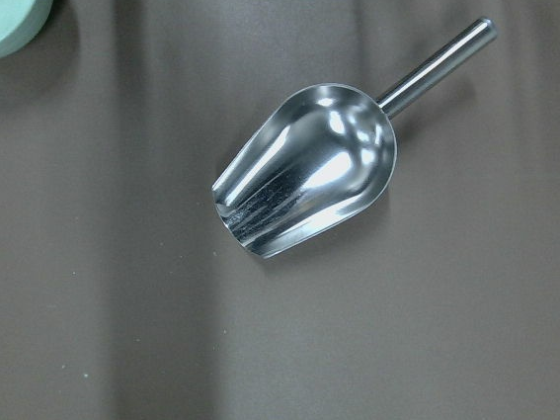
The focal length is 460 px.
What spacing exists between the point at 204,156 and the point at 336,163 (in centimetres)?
10.7

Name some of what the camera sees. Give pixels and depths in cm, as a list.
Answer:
- metal scoop [308,172]: 34.5 cm

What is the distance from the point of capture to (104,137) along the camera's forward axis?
37.3cm

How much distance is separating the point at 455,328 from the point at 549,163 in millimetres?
153

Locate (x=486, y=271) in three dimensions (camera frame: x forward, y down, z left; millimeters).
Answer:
(364, 49, -165)

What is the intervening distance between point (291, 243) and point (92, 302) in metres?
0.169

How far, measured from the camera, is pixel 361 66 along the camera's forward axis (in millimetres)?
370

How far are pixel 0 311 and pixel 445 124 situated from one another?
391mm

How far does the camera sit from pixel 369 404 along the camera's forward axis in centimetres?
36.3

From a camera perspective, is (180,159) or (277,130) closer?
(277,130)

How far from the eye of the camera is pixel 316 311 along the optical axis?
0.366 metres

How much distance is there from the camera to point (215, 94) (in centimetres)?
37.2

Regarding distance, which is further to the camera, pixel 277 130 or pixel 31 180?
pixel 31 180

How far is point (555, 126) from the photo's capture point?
0.365m

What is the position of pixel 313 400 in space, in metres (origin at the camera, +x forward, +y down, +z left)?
(0.364, 0.153, -0.027)

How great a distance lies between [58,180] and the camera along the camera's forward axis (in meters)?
0.373

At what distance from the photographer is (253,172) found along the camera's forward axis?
34.7cm
